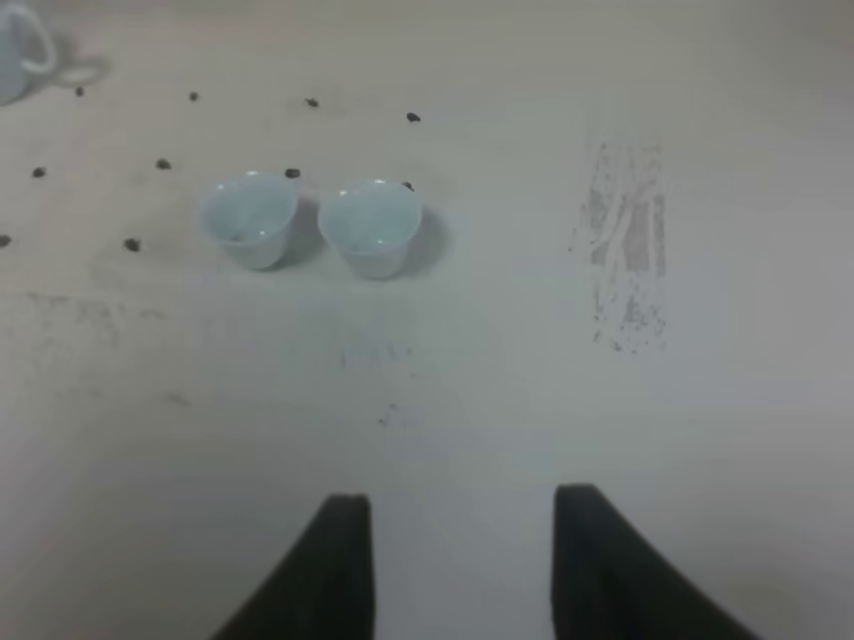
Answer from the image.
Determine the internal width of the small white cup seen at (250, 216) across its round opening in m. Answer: About 0.046 m
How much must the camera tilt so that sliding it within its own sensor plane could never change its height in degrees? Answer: About 38°
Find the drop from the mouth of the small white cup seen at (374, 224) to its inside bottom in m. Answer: About 0.031 m
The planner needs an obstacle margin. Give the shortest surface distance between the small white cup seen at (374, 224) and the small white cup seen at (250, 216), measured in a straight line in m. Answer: About 0.014 m
